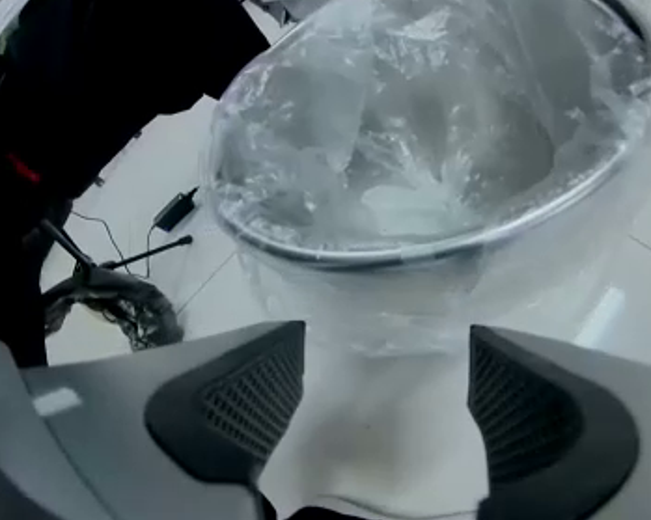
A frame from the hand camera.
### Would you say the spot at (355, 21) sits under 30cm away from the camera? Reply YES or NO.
YES

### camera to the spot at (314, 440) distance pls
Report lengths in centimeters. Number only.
37.5

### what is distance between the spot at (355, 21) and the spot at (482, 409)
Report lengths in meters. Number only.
0.265

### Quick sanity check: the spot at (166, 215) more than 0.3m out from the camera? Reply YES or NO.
YES

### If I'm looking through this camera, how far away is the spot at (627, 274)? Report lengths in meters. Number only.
0.219

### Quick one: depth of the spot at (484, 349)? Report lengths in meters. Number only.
0.095

